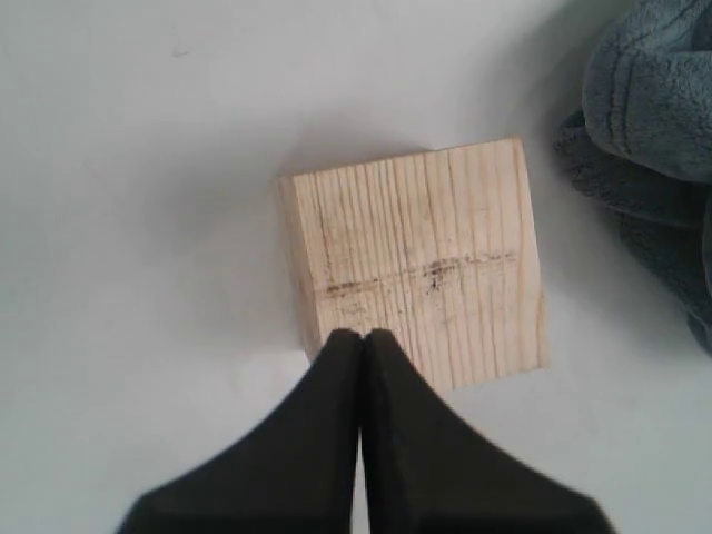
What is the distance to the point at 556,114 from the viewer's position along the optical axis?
0.913 feet

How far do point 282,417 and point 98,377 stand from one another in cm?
19.1

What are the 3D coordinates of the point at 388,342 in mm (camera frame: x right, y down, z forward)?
(7, 20, 110)

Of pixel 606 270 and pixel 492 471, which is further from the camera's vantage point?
pixel 606 270

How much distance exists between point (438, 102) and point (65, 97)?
6.38 inches

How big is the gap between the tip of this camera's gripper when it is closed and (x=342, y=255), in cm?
6.1

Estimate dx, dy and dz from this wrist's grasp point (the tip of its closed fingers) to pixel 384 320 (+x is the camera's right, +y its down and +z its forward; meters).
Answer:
(0.008, -0.009, 0.058)

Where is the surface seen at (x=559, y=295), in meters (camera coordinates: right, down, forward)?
(0.108, 0.027, 0.293)

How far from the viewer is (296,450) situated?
6.9 centimetres

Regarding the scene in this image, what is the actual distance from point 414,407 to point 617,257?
25.4 cm

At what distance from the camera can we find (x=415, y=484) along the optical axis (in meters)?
0.060

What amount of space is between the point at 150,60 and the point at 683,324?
0.309 meters

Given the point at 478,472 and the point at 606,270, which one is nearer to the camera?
the point at 478,472

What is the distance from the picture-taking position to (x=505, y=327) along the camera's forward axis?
0.623ft

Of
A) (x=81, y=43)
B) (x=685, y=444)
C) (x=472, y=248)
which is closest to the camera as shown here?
(x=472, y=248)

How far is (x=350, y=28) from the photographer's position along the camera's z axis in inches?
9.77

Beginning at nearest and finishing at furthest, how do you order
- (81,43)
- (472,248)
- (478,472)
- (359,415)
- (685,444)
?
(478,472)
(359,415)
(472,248)
(81,43)
(685,444)

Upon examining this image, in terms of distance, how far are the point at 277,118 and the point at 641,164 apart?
158mm

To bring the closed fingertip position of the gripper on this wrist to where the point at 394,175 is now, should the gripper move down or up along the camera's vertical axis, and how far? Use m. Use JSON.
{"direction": "up", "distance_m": 0.056}

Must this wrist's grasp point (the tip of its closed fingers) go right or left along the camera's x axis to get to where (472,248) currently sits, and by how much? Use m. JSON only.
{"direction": "right", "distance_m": 0.038}

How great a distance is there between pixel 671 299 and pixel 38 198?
0.322 m

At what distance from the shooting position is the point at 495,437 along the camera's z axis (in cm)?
29.2

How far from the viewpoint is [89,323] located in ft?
0.772

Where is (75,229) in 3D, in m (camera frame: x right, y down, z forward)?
(-0.116, -0.006, 0.230)

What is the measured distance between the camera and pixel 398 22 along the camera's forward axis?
253 mm

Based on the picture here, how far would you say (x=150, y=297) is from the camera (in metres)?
0.240

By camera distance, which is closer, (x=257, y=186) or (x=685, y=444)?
(x=257, y=186)
